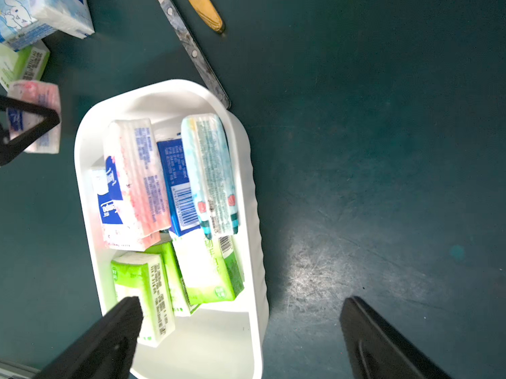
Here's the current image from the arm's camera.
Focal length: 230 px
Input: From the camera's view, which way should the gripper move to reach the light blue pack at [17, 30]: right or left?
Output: Left.
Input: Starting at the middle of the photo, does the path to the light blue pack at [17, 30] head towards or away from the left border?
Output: Towards.
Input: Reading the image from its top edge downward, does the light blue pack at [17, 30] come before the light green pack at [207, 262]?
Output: Yes.
